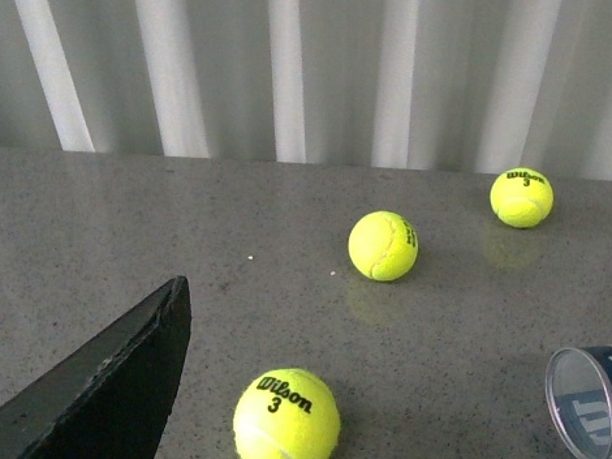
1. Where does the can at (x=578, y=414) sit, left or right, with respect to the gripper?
Right, that's it.
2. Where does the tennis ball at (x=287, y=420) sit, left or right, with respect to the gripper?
Left, that's it.
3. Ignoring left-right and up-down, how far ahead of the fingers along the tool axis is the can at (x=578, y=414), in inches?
I'd say 6.7 in.
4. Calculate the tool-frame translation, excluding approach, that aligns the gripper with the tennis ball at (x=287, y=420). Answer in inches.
It's 1.9 in to the left and 8.1 in down.
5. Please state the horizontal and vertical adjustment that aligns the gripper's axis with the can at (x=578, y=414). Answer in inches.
Aligning the claw with the can at (x=578, y=414) in the end effector's frame takes 6.3 in to the right and 10.4 in down.
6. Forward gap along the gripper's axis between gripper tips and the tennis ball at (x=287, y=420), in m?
Around 0.123 m to go.
